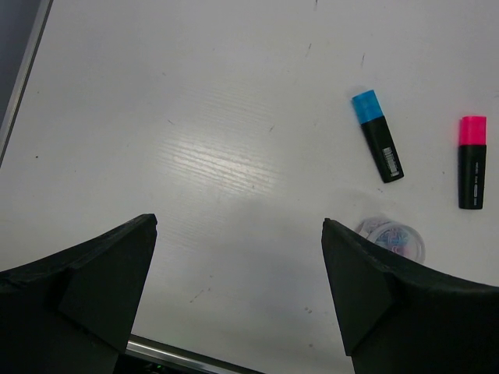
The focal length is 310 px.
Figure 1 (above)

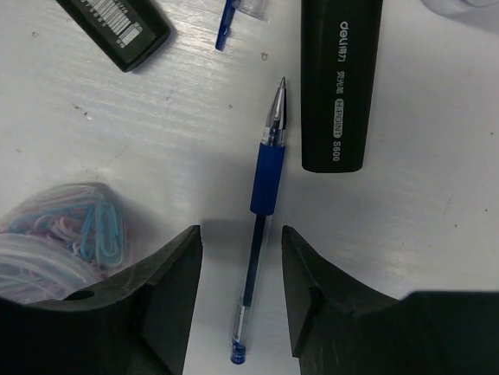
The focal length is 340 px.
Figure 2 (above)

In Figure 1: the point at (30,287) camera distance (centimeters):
6.6
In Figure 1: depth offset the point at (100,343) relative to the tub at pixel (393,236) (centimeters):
-21.0
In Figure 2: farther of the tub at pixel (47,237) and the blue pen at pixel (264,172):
blue pen
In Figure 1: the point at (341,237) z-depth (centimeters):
11.7
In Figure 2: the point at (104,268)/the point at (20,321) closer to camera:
point at (20,321)
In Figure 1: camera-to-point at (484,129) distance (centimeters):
33.9
